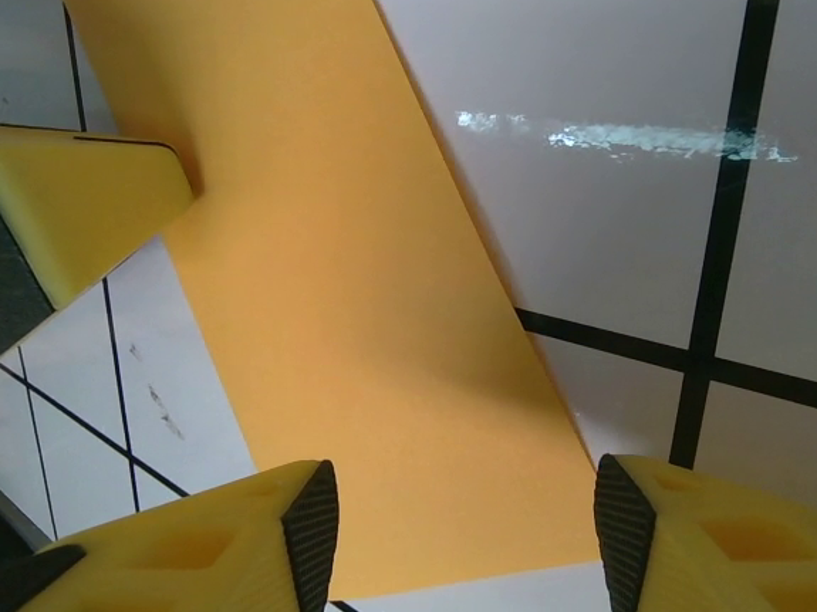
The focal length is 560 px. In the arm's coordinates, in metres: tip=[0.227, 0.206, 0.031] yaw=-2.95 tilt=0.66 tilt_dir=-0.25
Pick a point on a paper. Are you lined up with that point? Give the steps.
Paper: at (371, 348)
Spot straight below the gripper: (527, 436)
Offset right in the image: about -0.040 m
Offset up in the image: about 0.012 m
Image right, in the arm's axes = (cos(yaw), sin(yaw)) = (cos(-2.95), sin(-2.95)) = (-0.982, -0.190)
Image up, in the arm's axes = (-sin(yaw), cos(yaw)) = (0.190, -0.982)
Move = offset right * image right + offset up * image up = -0.040 * (-0.982, -0.190) + 0.012 * (0.190, -0.982) = (0.042, -0.004) m
Goal = tip + move = (0.227, 0.206) + (0.042, -0.004) = (0.269, 0.202) m
Length of the move = sqrt(0.042^2 + (-0.004)^2) = 0.042 m
Lined up (within 0.02 m)? 0.042 >= 0.02, so no
